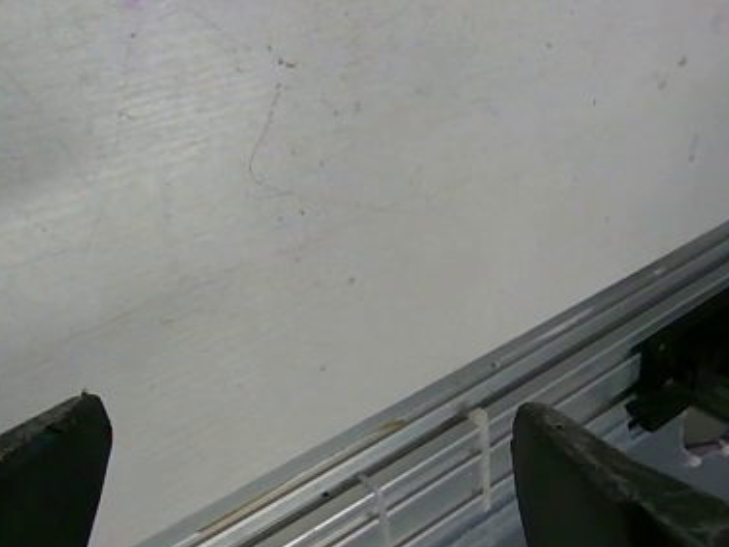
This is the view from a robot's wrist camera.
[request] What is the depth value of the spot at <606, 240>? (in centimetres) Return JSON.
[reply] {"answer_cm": 39.0}
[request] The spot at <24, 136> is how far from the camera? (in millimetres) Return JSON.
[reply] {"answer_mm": 208}
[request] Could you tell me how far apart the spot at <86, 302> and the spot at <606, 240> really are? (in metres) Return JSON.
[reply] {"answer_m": 0.262}
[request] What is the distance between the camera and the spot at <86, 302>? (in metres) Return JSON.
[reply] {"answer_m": 0.234}
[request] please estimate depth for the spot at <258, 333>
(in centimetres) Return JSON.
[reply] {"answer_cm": 27.9}
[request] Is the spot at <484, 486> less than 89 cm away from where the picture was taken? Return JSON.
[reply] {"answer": true}
